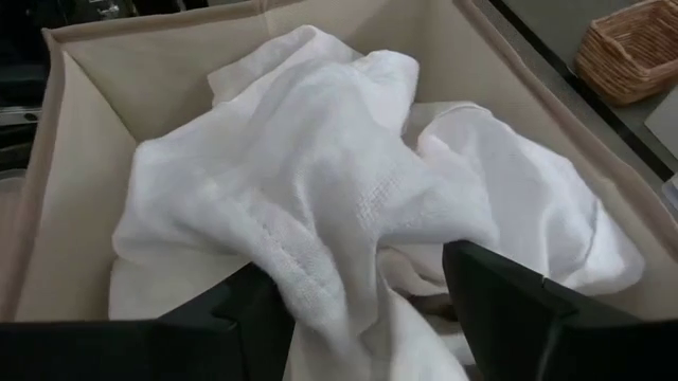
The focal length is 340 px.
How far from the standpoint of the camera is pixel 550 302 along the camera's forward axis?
0.208 ft

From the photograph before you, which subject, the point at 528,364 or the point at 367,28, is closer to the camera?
the point at 528,364

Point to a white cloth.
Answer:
(339, 316)

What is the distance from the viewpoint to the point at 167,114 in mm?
267

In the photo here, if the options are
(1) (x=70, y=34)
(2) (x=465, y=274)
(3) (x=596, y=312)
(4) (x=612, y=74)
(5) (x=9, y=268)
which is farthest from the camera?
(4) (x=612, y=74)

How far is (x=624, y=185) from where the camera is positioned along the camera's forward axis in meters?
0.151

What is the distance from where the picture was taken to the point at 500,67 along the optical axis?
8.15 inches

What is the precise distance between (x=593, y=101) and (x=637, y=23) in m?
0.358

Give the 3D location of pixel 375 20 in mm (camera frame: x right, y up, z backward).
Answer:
(28, 134, -267)

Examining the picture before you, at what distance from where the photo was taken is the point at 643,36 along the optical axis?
4.671 ft

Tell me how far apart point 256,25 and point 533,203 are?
203mm

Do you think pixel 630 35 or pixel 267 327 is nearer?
pixel 267 327

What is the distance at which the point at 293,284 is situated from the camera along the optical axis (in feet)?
0.281

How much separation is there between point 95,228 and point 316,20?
199 mm

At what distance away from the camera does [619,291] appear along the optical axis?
0.149 metres

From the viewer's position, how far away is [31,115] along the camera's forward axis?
22.3cm

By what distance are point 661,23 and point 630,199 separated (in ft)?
6.113

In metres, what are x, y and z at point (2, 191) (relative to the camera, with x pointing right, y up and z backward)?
(-0.367, 0.001, -0.370)
